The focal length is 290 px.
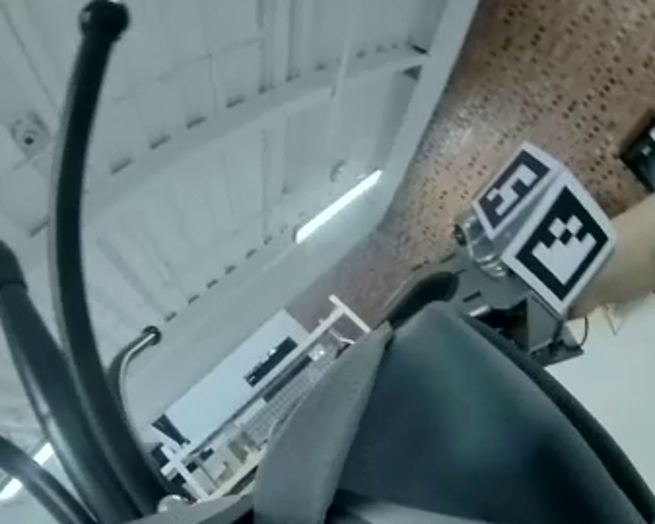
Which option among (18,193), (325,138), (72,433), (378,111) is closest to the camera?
(72,433)

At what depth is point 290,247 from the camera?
3.182m

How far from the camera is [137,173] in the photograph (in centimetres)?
126.8

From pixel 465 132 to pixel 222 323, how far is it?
3.069m

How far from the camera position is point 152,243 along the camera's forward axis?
173.8 cm

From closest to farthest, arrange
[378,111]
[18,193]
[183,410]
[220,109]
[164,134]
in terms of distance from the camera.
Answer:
1. [18,193]
2. [164,134]
3. [220,109]
4. [378,111]
5. [183,410]

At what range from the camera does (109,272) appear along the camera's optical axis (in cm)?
154.4

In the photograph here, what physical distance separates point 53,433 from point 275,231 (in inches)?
117.93

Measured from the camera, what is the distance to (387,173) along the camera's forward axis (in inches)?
146.85

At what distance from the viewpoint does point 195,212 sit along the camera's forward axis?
1.923m

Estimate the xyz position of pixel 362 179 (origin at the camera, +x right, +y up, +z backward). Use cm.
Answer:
(33.3, 77.2, -285.0)

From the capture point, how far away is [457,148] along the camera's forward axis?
293.5cm

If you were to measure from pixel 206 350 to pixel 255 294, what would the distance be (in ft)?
2.714

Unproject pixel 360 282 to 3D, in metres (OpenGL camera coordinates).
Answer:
(0.613, -0.367, -5.533)

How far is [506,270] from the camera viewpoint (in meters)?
0.187

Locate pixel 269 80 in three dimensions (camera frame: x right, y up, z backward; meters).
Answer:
(-0.302, 1.112, -1.705)

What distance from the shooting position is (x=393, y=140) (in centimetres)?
338.8

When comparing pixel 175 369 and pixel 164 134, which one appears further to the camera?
pixel 175 369

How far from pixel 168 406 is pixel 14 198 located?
269.5 centimetres

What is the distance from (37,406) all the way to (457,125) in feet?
10.955

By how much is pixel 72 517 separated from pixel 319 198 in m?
3.372

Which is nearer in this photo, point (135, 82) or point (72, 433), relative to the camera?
point (72, 433)
